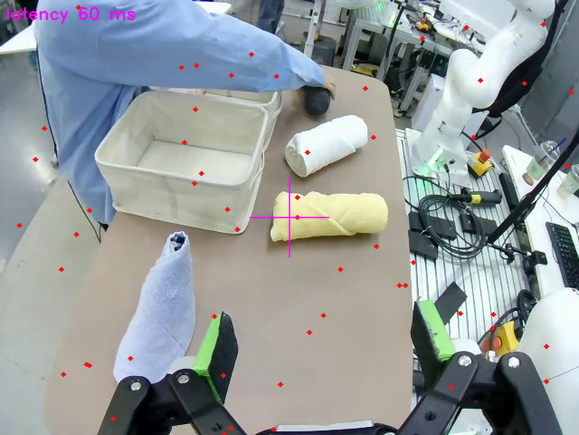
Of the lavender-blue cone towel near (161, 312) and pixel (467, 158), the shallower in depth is the lavender-blue cone towel near (161, 312).
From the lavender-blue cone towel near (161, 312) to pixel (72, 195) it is 164 centimetres.
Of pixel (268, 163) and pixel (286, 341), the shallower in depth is pixel (286, 341).
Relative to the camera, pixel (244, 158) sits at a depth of 71 centimetres.
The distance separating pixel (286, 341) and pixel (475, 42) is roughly 241 centimetres.
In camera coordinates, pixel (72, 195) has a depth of 161 centimetres.
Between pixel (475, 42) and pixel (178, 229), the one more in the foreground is pixel (178, 229).
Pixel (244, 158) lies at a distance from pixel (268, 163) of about 5 centimetres.
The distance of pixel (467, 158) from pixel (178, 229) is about 97 centimetres.
